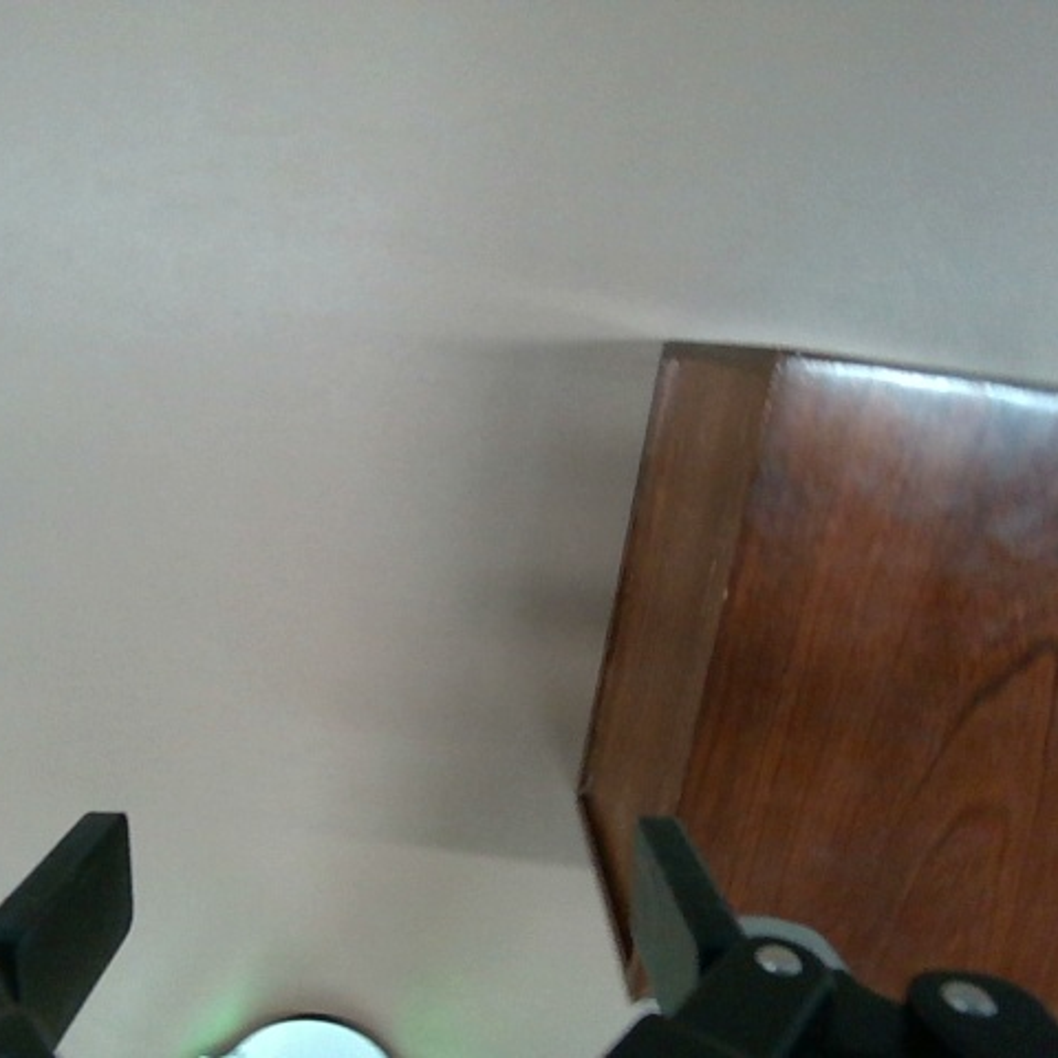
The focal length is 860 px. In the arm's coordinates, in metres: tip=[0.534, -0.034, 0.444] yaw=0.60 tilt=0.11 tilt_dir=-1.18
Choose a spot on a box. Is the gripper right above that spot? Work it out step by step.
Box: pixel (889, 662)
Where the gripper would land: (434, 499)
Gap right in the picture ≈ 0.221 m
Gap up in the picture ≈ -0.048 m
Picture right, in the arm's axes = (cos(yaw), sin(yaw)) = (cos(0.60), sin(0.60)) = (0.825, 0.565)
Picture up, in the arm's axes = (-sin(yaw), cos(yaw)) = (-0.565, 0.825)
Move = gap right × picture right + gap up × picture up = 0.221 × (0.825, 0.565) + (-0.048) × (-0.565, 0.825) = (0.209, 0.085) m
Target = tip + move = (0.534, -0.034) + (0.209, 0.085) = (0.743, 0.051) m
Length of the move = √(0.209² + 0.085²) = 0.226 m
Lined up (within 0.02 m)? 0.226 ≥ 0.02, so no
